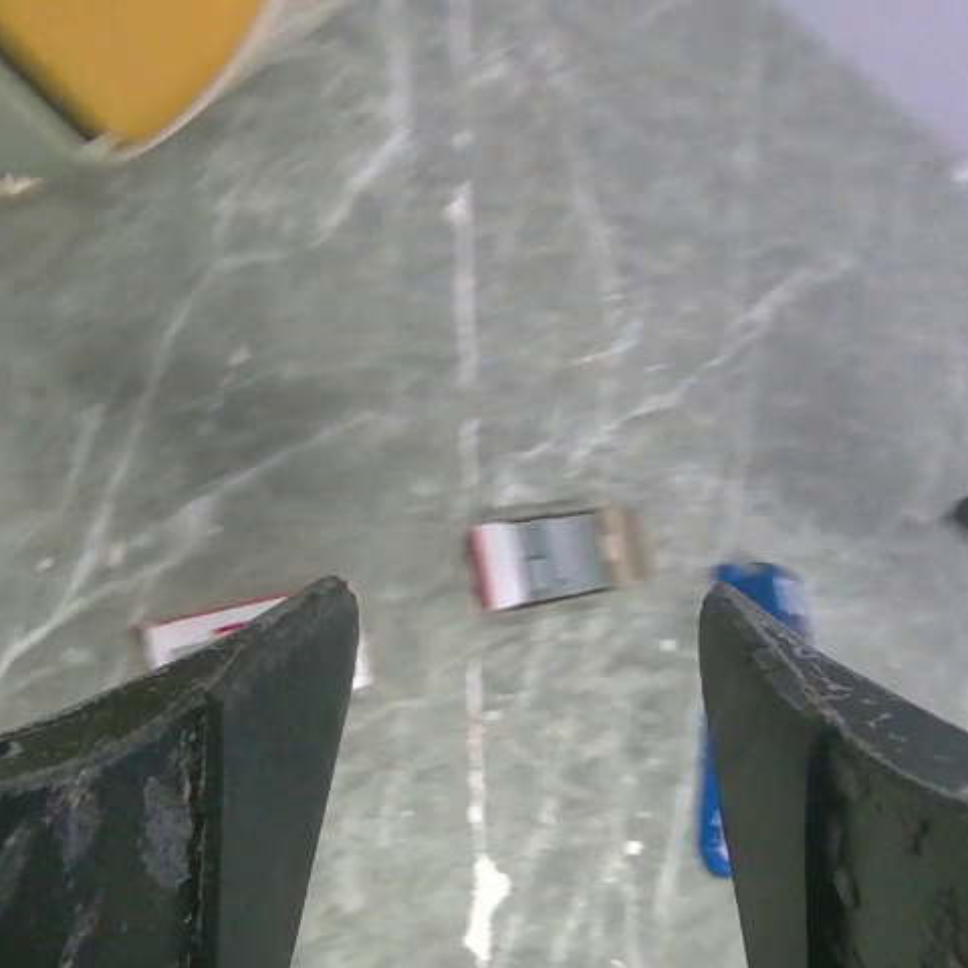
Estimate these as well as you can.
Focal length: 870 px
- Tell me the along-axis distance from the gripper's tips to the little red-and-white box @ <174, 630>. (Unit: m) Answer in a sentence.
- Counting only the direction the gripper points, the little red-and-white box @ <174, 630> is ahead of the jaw tips by 0.050 metres.
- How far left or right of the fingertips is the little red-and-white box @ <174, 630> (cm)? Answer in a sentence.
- To be in line with the little red-and-white box @ <174, 630>, the fingertips should slide 11.1 centimetres left.
